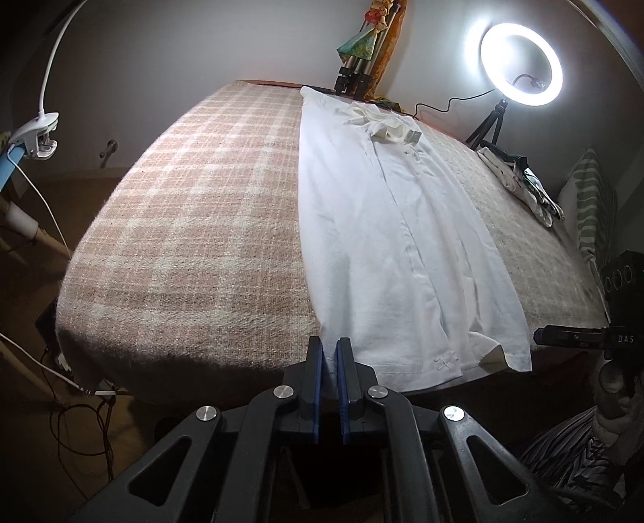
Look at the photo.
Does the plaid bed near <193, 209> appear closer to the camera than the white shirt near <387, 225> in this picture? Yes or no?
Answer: yes
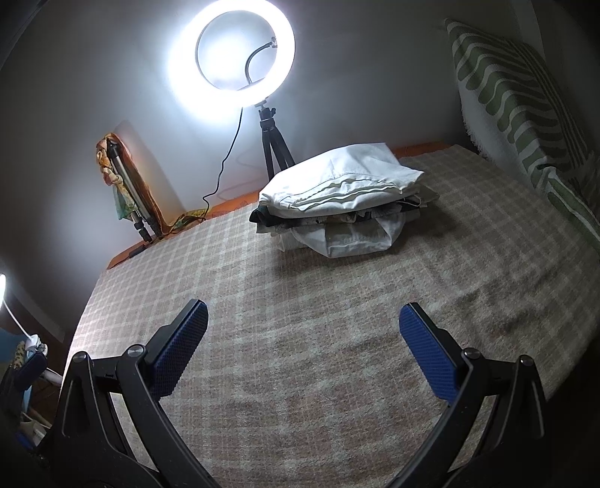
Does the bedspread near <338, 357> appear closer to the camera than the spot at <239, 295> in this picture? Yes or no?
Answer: yes
